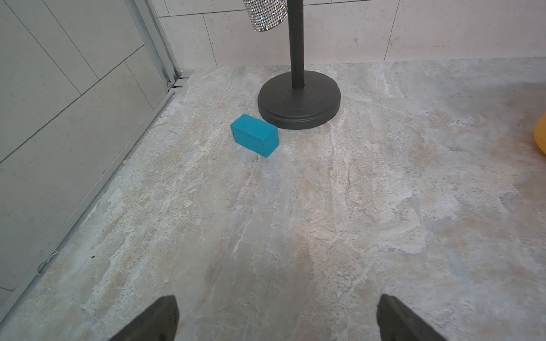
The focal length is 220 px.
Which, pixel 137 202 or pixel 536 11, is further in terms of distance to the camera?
pixel 536 11

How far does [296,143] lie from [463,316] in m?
0.188

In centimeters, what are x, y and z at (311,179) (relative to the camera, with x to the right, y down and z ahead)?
(3.8, 0.9, 21.2)

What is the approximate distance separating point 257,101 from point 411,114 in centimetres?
19.6

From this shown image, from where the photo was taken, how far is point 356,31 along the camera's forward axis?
0.347 m

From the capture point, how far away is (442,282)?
0.143 m

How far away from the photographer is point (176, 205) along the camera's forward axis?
8.40 inches

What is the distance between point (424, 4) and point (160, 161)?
0.409 metres

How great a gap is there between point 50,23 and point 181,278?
0.993ft

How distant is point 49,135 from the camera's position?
25.1cm

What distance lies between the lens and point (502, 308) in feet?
0.425

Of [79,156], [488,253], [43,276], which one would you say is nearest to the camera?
[488,253]

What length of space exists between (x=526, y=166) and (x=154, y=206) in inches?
13.80

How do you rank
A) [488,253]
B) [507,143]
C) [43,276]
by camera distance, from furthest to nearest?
1. [507,143]
2. [43,276]
3. [488,253]

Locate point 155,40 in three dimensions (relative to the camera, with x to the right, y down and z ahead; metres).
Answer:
(-0.196, -0.203, 0.376)

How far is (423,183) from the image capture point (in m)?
0.193

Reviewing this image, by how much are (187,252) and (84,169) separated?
19.4 cm

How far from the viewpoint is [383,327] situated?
82 millimetres

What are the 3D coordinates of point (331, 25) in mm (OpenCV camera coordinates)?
(93, -214, 348)

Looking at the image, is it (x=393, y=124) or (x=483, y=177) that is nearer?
(x=483, y=177)

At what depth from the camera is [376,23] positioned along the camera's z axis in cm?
33.4

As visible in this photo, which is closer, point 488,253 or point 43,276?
point 488,253

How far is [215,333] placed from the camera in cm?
14.2
